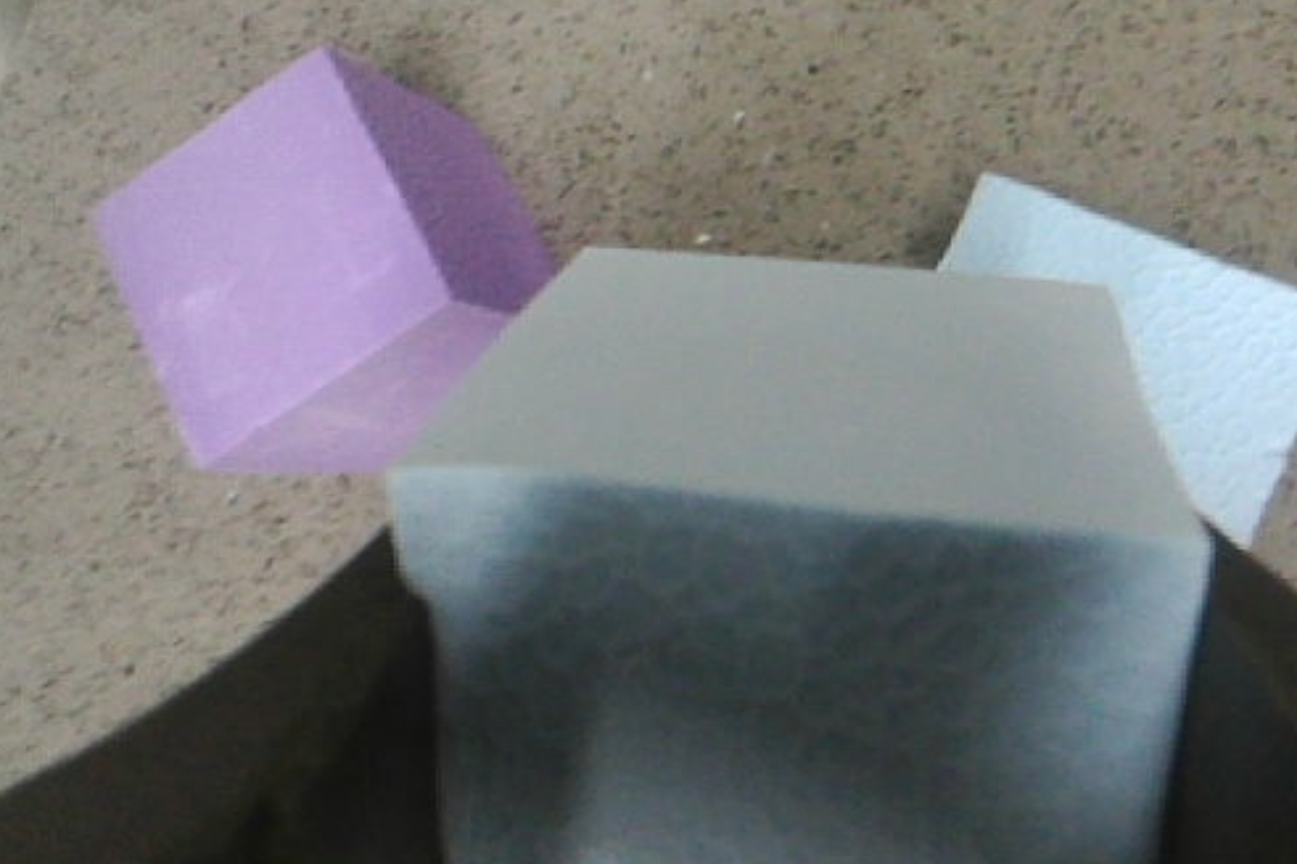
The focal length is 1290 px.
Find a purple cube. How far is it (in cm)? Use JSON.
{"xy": [326, 257], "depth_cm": 24.2}
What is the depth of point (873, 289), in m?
0.127
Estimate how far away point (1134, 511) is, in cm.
9.0
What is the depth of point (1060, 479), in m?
0.093
